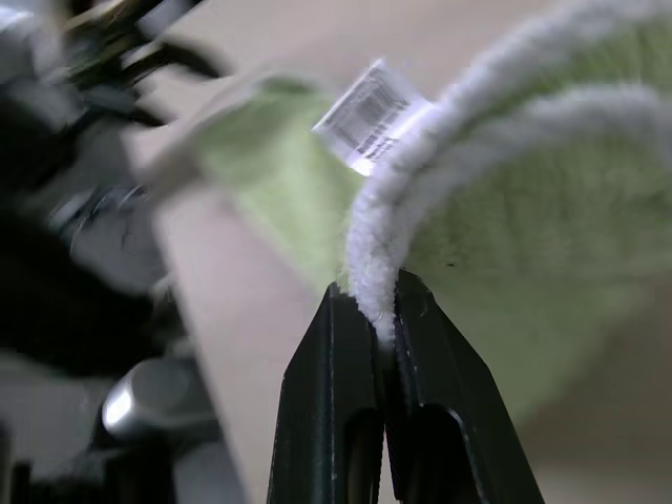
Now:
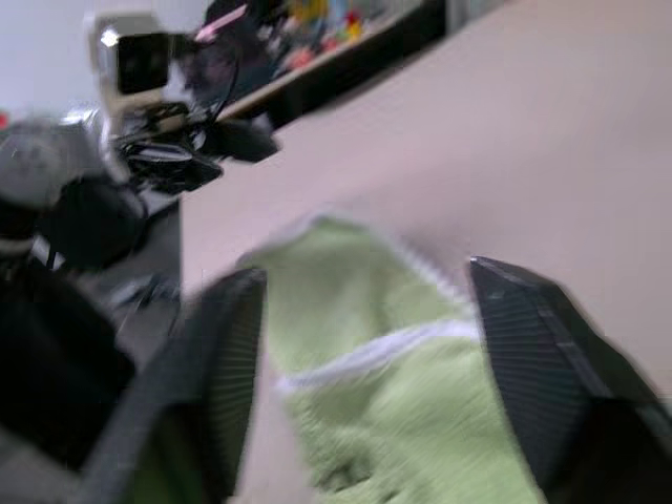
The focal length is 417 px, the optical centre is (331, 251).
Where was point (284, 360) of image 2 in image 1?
[245, 212]
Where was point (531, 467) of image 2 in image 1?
on the gripper
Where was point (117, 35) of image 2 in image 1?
out of view
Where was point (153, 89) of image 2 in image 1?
out of view
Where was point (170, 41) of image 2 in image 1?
out of view
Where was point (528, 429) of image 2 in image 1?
on the gripper
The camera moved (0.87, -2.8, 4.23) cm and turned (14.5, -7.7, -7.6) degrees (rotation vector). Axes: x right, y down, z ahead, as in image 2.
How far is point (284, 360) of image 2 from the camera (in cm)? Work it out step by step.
Match in image 1: (245, 212)
Lens distortion: small
Without the rotation = (245, 212) rotated by (-14.5, 7.7, 7.6) degrees = (301, 311)
Parallax in y = 311 - 360 = -49 px
Pixels from centre = 311 - 251 = 60 px
Depth = (focal length × move down - pixels from centre × move ahead) / parallax = (417 × (-2.8) - 60 × 4.23) / (-49) = (-1167.6 - 253.8) / (-49) = -1421.4 / (-49) = 29.0 cm
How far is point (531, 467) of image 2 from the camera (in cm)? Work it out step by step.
Match in image 1: it moves with the camera, so can't triangulate
Depth by eye ≈ 7.3 cm
